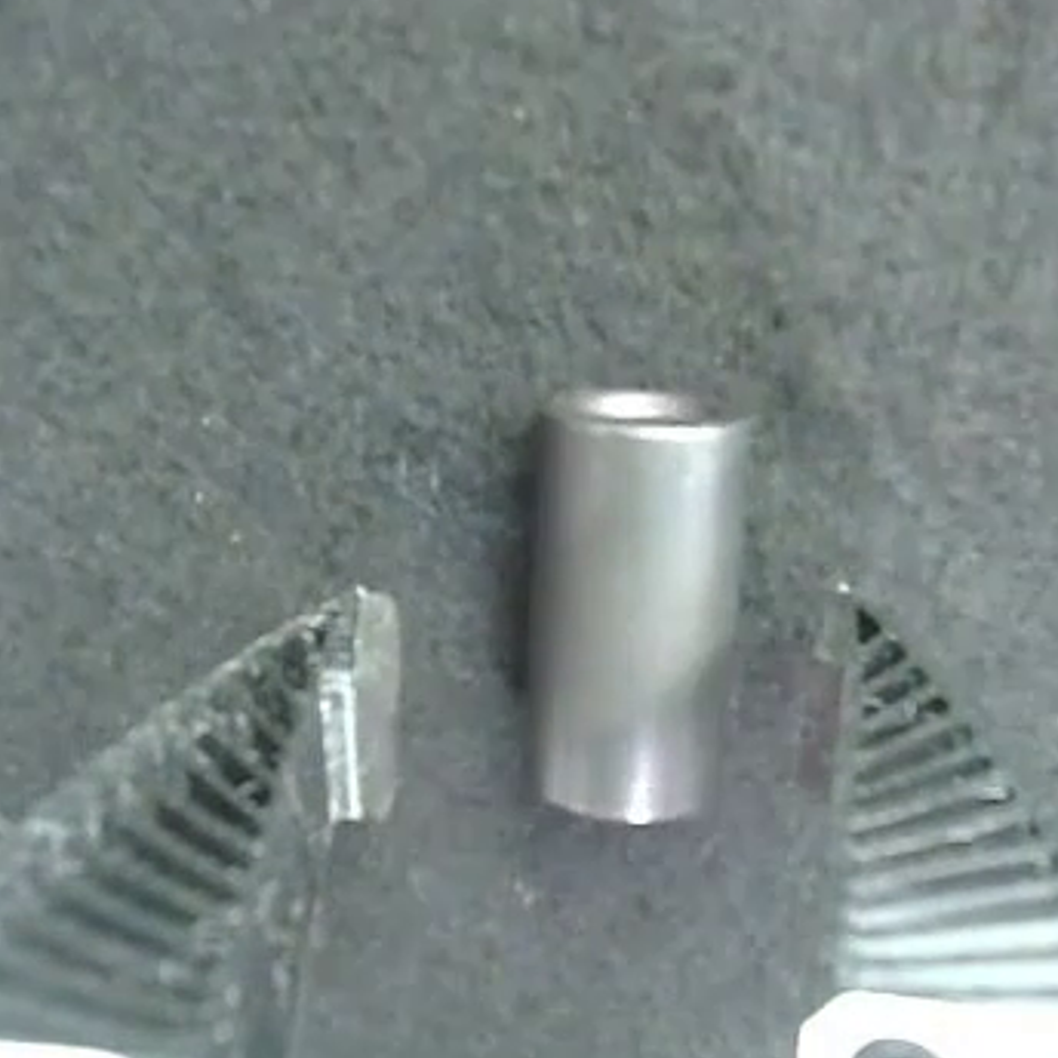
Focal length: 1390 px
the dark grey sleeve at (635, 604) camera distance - 5 inches
